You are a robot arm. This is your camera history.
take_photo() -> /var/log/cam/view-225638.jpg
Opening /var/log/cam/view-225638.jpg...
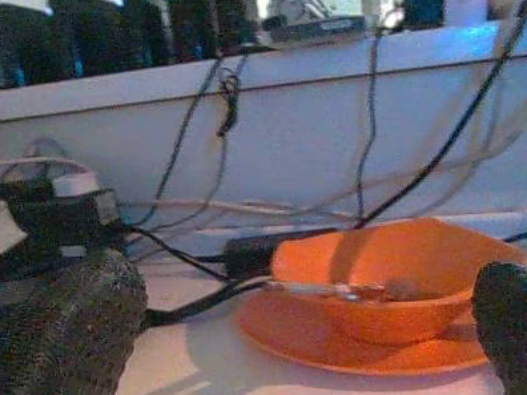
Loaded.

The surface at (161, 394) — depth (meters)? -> 0.386 metres or so.
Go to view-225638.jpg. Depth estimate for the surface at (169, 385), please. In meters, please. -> The depth is 0.396 metres.
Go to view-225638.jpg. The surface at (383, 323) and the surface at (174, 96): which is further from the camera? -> the surface at (174, 96)
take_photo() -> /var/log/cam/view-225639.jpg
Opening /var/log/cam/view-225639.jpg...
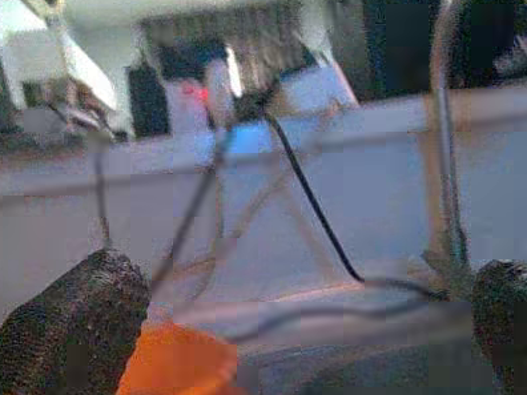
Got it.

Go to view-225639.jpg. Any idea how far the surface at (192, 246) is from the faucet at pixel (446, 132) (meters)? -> I'd say 0.289 metres.
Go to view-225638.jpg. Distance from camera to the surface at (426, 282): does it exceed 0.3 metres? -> yes
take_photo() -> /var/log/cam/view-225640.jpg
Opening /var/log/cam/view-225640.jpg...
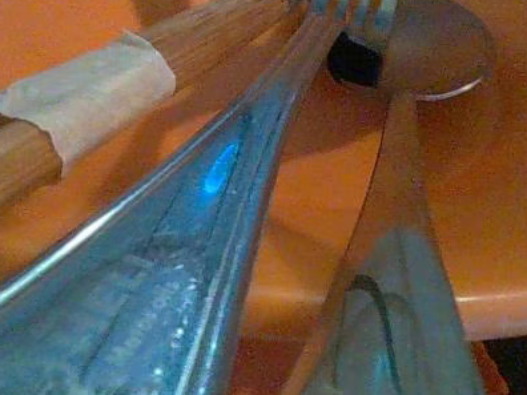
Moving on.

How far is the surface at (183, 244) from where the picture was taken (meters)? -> 0.060 metres from the camera.
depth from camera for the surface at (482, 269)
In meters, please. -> I'd say 0.075 metres.
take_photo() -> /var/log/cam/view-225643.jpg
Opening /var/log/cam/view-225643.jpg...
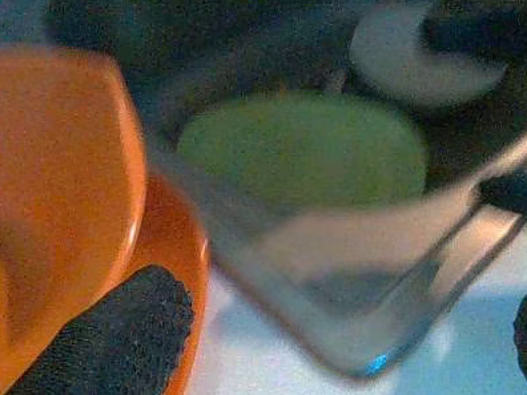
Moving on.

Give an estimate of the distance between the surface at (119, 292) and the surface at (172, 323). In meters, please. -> The distance is about 0.011 metres.
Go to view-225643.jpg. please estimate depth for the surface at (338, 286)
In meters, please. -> Looks like 0.219 metres.
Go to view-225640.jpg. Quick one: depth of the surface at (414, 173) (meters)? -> The depth is 0.080 metres.
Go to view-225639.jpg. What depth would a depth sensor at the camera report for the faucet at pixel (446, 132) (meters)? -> I'd say 0.554 metres.
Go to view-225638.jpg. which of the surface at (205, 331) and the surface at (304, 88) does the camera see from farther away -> The surface at (304, 88) is farther.
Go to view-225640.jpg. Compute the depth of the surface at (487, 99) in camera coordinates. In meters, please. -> The surface at (487, 99) sits about 0.137 metres away.
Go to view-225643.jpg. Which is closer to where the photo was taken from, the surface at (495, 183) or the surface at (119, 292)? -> Looks like the surface at (119, 292).
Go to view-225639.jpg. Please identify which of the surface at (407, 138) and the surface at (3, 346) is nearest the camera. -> It looks like the surface at (3, 346) is nearer.
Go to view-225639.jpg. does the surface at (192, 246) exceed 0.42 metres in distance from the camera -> yes
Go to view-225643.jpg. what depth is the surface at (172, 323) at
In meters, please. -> Roughly 0.091 metres from the viewpoint.
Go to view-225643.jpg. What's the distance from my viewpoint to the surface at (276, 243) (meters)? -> Looks like 0.233 metres.
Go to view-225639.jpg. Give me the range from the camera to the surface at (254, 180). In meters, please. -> Somewhere near 0.576 metres.
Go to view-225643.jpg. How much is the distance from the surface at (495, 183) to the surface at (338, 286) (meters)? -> The distance is about 0.078 metres.
